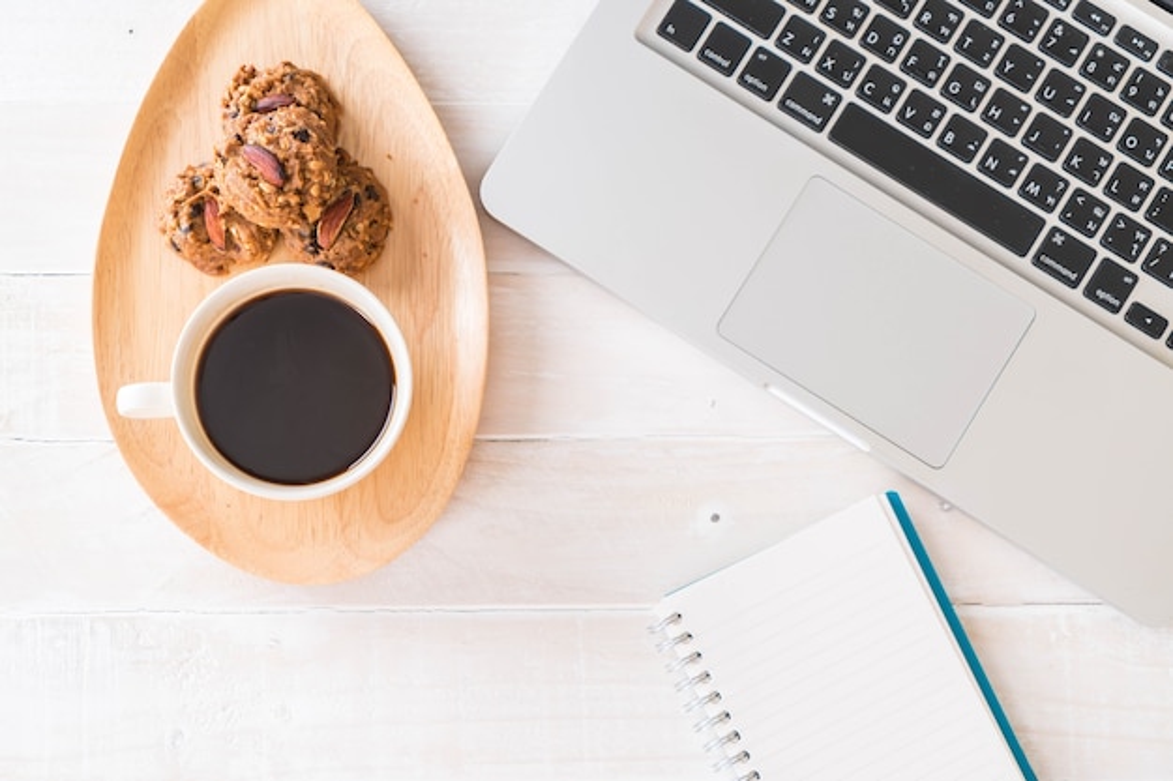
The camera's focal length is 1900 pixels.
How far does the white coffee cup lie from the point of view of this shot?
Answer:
About 28.9 inches from the camera.
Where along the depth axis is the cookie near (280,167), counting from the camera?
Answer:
Approximately 28.0 inches.
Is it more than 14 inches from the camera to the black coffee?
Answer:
yes
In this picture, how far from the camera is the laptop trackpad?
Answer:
It's roughly 30.1 inches from the lens.
